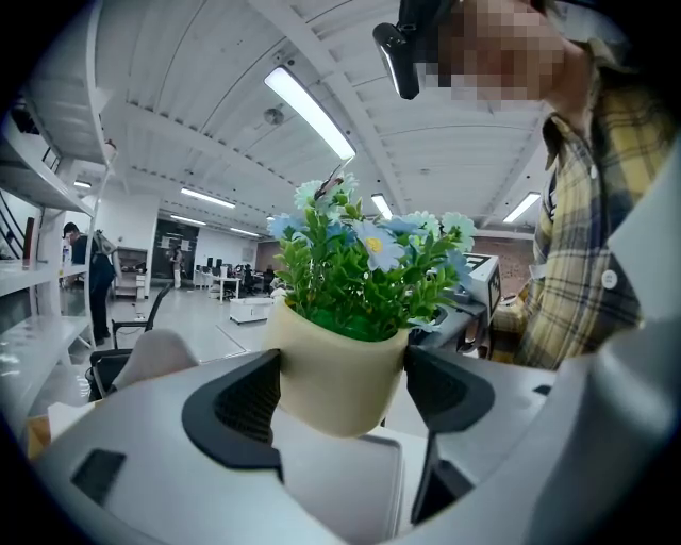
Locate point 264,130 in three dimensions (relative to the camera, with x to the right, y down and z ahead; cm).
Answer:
(-135.4, -238.6, 203.6)

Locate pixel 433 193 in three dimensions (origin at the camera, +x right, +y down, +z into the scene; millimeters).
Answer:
(1820, -1607, 2874)

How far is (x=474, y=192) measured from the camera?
7.757ft

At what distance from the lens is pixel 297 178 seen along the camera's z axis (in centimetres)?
350.6

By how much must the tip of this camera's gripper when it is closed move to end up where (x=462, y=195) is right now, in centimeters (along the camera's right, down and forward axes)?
(230.9, -155.8, 248.4)

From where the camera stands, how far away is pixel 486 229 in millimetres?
3390

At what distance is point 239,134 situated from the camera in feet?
6.92

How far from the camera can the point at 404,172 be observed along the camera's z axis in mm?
2565

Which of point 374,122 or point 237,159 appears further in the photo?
point 237,159

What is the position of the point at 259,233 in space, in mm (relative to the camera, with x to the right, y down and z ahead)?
(-2903, -1287, 5026)

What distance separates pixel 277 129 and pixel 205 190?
419.6 cm

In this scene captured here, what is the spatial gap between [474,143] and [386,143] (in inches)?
48.84

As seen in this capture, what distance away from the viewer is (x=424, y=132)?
162.1 cm

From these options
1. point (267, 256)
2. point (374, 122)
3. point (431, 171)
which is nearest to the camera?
point (374, 122)

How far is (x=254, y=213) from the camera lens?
197.13 inches

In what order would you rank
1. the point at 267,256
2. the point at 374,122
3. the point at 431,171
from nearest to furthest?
the point at 374,122, the point at 431,171, the point at 267,256

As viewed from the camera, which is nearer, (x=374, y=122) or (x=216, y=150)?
(x=374, y=122)

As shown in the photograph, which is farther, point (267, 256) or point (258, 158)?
point (267, 256)

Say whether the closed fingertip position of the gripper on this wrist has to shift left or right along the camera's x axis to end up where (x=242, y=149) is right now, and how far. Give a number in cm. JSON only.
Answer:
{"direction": "left", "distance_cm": 214.3}

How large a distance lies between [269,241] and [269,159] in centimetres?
262.6

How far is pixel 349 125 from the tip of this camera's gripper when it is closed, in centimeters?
272.9

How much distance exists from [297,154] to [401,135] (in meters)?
1.95

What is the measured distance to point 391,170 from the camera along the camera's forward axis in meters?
2.62

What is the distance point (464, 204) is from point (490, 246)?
1.75m

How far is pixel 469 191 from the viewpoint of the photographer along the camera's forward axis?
2390 mm

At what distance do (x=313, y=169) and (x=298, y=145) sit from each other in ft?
2.32
